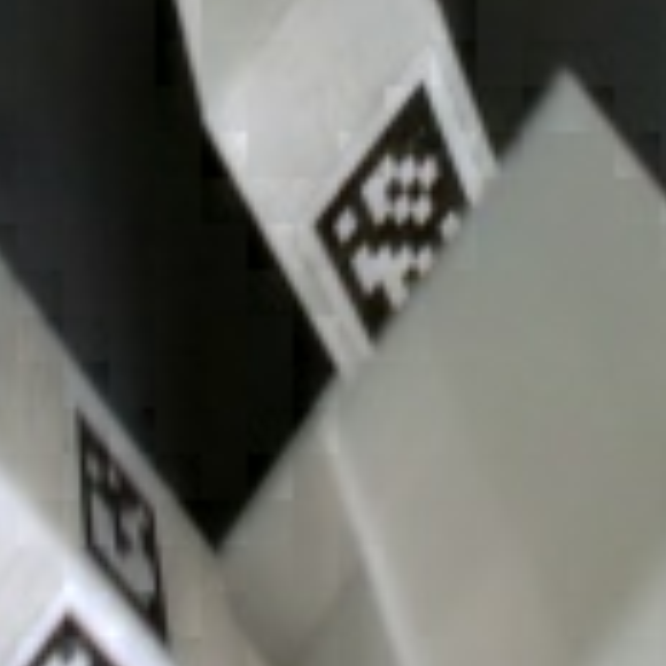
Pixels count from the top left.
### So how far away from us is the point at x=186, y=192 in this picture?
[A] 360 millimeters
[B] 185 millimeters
B

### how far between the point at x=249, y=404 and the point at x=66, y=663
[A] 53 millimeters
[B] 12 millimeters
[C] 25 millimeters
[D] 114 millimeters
A

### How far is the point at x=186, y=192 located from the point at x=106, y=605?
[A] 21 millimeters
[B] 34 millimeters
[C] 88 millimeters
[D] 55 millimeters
D

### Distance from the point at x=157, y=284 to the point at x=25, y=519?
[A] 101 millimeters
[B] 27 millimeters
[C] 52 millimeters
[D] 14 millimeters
C

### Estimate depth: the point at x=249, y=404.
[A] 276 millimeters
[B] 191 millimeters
B

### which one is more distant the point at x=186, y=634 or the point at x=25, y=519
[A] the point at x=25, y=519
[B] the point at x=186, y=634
B

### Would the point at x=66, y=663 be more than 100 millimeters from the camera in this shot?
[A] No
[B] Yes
B

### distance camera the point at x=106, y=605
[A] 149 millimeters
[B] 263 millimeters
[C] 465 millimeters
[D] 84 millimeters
A

